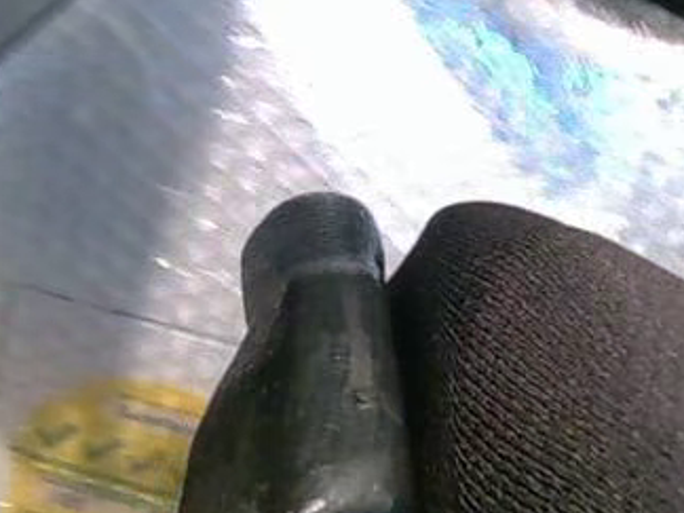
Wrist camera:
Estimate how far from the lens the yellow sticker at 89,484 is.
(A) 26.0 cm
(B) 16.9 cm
(A) 26.0 cm
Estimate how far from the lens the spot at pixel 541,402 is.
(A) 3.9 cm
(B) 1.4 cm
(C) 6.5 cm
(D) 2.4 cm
(C) 6.5 cm
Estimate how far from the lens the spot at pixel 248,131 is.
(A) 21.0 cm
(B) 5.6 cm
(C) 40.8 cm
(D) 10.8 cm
(A) 21.0 cm
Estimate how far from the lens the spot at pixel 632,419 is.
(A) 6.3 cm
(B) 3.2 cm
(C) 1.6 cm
(A) 6.3 cm
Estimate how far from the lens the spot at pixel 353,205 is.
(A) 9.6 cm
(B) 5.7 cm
(A) 9.6 cm
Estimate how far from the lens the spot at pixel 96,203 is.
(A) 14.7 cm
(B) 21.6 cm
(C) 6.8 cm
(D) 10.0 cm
(B) 21.6 cm
